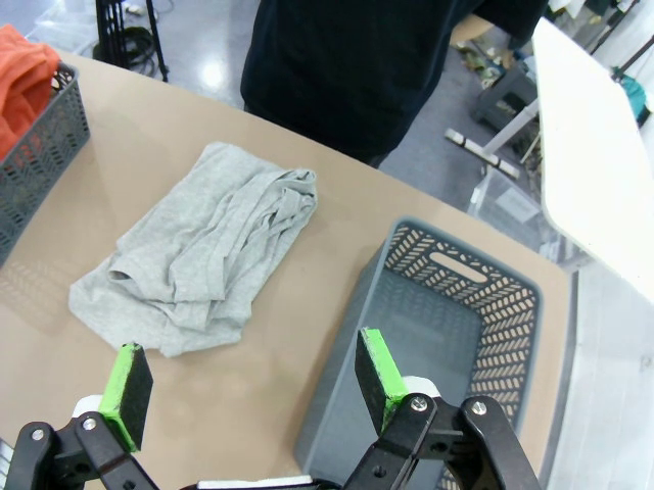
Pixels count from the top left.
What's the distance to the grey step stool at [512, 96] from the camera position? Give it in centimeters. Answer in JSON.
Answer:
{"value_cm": 190.6}
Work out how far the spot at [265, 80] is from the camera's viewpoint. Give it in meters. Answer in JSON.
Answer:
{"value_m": 0.621}
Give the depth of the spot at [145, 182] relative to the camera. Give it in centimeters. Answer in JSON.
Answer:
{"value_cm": 47.5}
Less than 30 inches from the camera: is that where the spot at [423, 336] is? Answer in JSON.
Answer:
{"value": true}
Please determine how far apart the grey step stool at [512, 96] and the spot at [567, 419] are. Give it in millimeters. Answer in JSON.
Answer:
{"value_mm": 1814}
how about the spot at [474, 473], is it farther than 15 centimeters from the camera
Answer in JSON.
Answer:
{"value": false}
